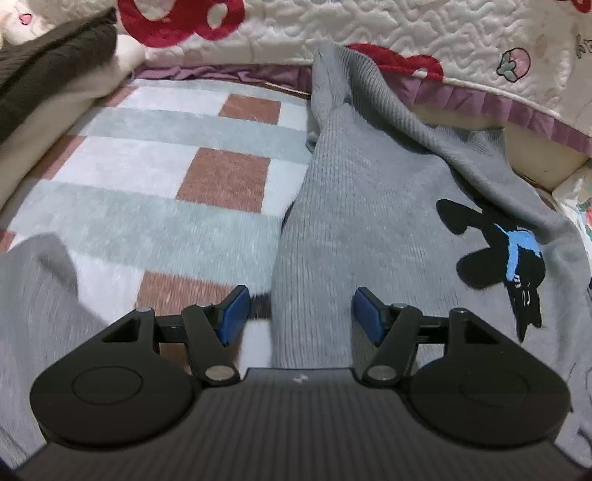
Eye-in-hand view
Operator: Would you say pixel (250,142) lies more than 180 mm from where the camera is? Write 1 for yes and 0 for no.
Robot: 1
Operator: Is pixel (222,91) or is pixel (405,436) the farther one from the camera?
Robot: Pixel (222,91) is further away.
Operator: Determine whether the white quilt located at (425,29) is located at a distance greater than 600 mm from the camera. Write 1 for yes and 0 for no.
Robot: 0
